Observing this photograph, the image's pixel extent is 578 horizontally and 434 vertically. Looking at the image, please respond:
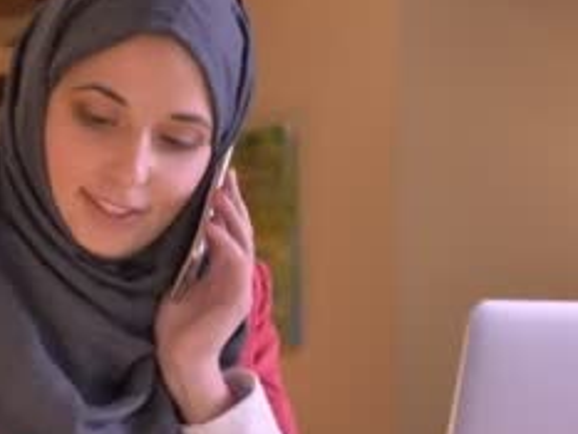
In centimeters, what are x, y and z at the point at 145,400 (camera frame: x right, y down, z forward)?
(-14, 17, 223)

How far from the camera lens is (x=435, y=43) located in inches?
224

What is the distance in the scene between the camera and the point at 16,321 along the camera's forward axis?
2.15 metres

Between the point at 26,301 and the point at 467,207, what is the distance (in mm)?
3596

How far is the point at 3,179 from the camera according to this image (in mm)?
2253

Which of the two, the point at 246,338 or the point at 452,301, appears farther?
the point at 452,301

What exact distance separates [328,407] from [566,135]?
2.95ft

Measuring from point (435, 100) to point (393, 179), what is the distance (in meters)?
0.22

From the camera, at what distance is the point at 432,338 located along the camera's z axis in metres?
5.68

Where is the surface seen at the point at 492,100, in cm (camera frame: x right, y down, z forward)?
(49, -28, 579)

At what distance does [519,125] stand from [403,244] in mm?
453

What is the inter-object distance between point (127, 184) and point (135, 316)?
5.6 inches

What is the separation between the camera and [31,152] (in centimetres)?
223

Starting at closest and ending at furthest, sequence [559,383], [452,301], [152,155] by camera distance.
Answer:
[559,383] → [152,155] → [452,301]

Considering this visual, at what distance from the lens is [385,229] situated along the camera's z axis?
565 cm

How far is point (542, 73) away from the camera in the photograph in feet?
19.3

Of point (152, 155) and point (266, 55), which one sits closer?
point (152, 155)

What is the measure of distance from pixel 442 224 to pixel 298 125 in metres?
0.50

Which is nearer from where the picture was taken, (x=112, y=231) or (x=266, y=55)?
(x=112, y=231)

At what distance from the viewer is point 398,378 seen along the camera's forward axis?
222 inches

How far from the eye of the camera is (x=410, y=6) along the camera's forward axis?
5655 millimetres

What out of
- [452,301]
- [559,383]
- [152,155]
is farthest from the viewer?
[452,301]

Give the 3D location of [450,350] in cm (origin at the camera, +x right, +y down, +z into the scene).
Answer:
(39, 32, 571)
